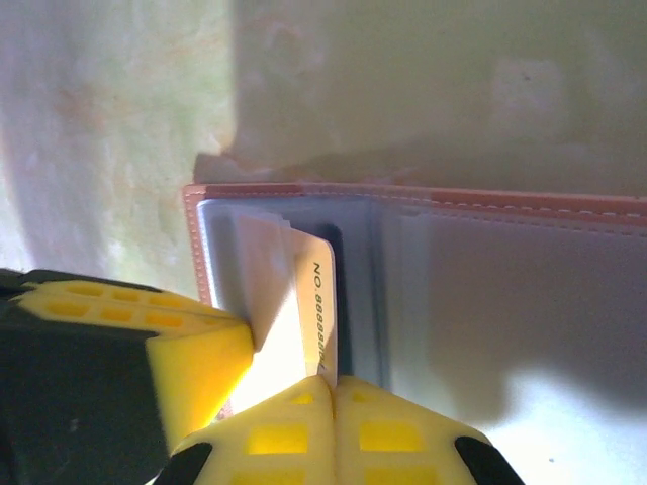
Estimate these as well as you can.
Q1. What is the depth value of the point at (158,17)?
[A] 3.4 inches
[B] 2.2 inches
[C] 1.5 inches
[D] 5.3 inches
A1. D

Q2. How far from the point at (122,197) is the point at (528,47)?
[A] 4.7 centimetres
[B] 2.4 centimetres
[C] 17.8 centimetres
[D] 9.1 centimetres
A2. C

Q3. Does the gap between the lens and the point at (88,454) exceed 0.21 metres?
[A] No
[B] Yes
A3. A

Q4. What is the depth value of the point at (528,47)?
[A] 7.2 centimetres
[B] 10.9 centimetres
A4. A

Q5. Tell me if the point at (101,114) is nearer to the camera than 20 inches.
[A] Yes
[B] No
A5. A

